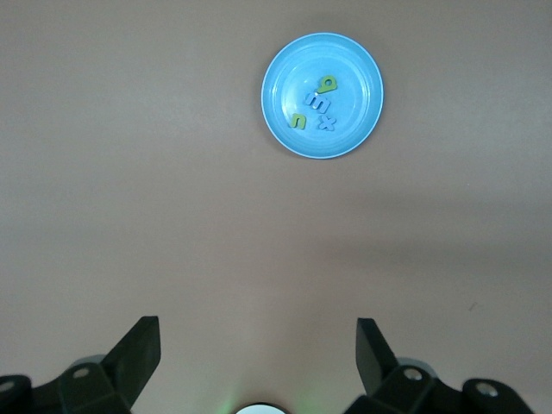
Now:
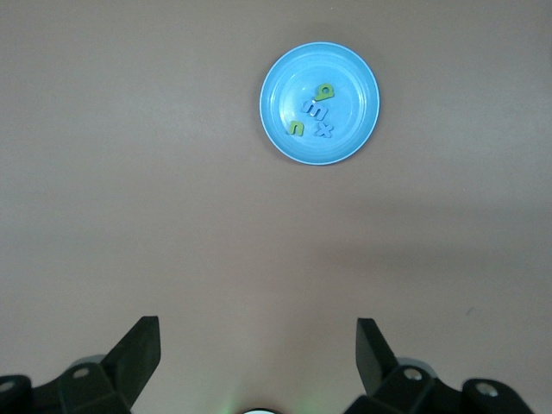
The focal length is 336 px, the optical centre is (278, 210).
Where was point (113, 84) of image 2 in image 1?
[112, 76]
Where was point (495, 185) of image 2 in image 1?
[500, 180]
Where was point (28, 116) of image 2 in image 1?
[25, 109]
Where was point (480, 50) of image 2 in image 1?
[487, 41]
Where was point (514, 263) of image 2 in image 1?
[518, 259]
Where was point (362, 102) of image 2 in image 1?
[366, 94]
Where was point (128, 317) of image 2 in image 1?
[129, 312]
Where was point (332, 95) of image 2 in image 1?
[335, 87]
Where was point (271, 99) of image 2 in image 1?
[273, 91]
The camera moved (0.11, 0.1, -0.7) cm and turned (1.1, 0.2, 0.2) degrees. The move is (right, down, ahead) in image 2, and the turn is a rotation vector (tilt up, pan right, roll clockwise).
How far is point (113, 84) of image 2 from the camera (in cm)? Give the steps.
Match in image 1: (112, 76)
Lens distortion: small
Corrected for the turn = (112, 76) rotated by (-1.1, -0.2, -0.2) degrees = (111, 84)
Disparity in x = 111 − 113 = -2 px, too small to triangulate
Depth ≈ 59.1 cm
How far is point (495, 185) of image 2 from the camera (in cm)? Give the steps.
Match in image 1: (500, 180)
Lens distortion: small
Corrected for the turn = (500, 180) rotated by (-1.1, -0.2, -0.2) degrees = (498, 186)
Disparity in x = 498 − 495 = 3 px, too small to triangulate
Depth ≈ 59.0 cm
